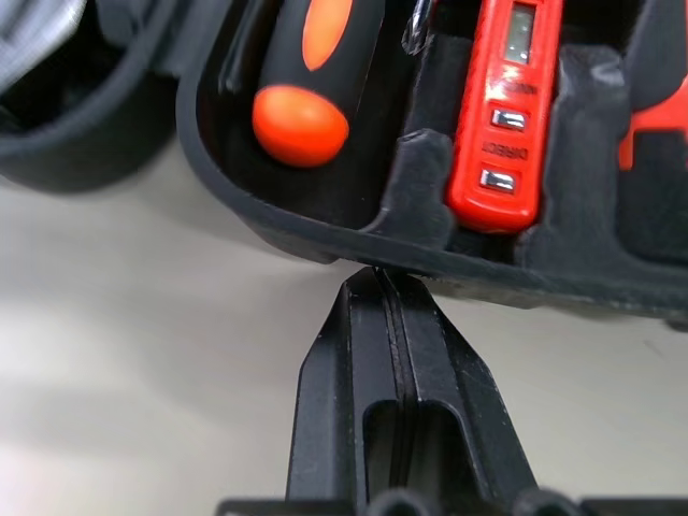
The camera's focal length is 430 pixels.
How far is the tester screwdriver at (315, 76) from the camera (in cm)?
10.1
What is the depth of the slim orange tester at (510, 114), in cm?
9.8
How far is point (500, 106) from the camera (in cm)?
9.9
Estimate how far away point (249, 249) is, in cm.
11.0
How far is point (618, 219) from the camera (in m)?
0.093
